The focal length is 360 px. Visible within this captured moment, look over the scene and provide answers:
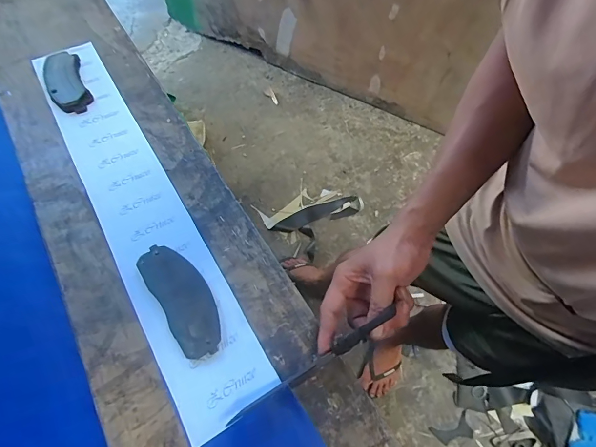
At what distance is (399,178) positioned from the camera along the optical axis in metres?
1.621

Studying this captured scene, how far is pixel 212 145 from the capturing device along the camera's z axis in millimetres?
1646

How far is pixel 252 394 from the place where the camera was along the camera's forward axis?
360 mm

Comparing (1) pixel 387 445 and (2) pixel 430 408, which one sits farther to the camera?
(2) pixel 430 408

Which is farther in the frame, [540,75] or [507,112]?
[507,112]

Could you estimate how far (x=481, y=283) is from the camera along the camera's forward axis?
1.635 feet

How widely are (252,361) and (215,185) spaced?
246 mm

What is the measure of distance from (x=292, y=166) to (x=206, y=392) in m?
1.327

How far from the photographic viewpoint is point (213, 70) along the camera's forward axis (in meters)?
1.952

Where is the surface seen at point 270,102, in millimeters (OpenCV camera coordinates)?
(-142, -618, 1820)

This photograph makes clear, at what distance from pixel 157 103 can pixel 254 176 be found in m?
0.996

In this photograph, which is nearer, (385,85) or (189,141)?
(189,141)

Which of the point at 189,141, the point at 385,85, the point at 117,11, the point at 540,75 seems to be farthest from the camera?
the point at 117,11

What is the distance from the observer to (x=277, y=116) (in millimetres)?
1765

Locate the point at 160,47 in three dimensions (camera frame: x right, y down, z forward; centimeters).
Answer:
(-81.0, -104.3, 210.4)

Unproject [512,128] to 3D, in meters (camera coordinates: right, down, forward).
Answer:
(0.210, -0.093, 0.349)

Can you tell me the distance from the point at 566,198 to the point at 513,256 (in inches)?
6.04

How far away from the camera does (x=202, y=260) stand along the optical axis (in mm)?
434

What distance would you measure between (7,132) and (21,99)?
72mm

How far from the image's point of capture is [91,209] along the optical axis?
478 mm

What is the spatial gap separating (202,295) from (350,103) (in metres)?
1.640

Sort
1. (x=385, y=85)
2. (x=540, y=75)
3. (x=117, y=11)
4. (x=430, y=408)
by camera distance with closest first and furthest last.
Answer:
(x=540, y=75), (x=430, y=408), (x=385, y=85), (x=117, y=11)

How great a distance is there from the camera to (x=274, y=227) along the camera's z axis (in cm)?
145.4
